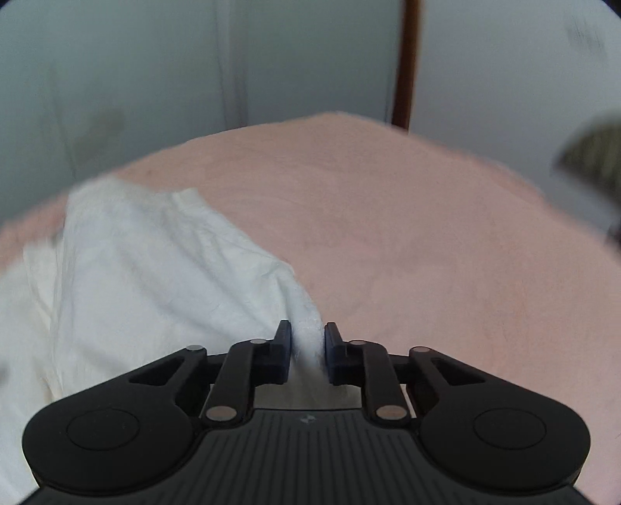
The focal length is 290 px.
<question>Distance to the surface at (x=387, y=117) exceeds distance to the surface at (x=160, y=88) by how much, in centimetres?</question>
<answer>73.0 centimetres</answer>
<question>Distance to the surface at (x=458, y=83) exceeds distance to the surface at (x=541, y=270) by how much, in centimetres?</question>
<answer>82.7 centimetres</answer>
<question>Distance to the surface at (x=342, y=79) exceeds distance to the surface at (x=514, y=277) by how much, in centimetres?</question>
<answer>82.5 centimetres</answer>
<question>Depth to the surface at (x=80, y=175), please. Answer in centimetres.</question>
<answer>58.0 centimetres</answer>
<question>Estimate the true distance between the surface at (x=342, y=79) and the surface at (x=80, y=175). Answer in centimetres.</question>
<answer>104.1 centimetres</answer>
